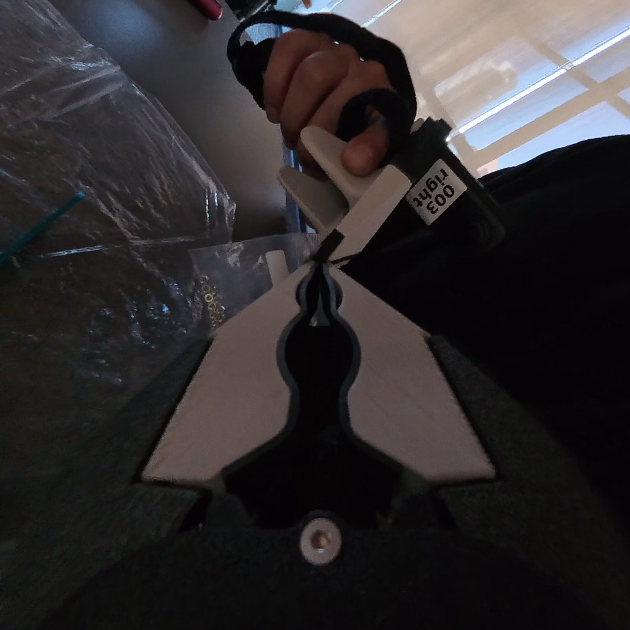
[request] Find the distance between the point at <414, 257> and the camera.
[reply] 33 centimetres.
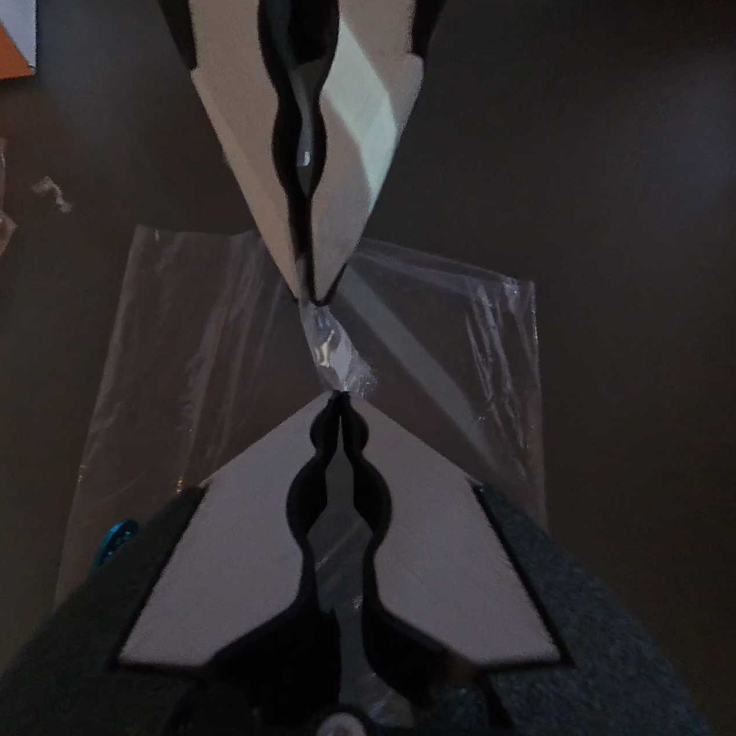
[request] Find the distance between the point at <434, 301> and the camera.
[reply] 20 centimetres.
